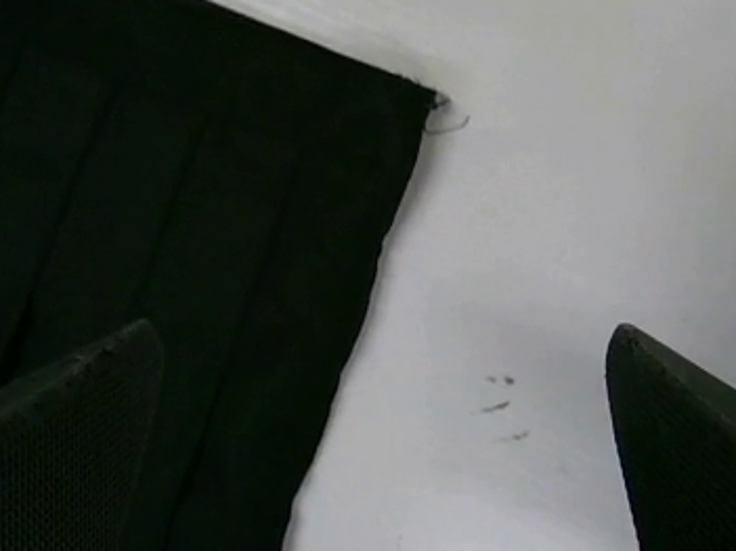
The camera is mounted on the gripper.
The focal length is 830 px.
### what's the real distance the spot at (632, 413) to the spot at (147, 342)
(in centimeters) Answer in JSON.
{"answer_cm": 8.4}

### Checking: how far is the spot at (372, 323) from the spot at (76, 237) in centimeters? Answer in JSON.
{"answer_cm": 12.4}

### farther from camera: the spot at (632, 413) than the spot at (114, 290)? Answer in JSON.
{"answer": false}

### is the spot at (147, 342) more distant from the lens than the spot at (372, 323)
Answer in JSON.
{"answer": false}

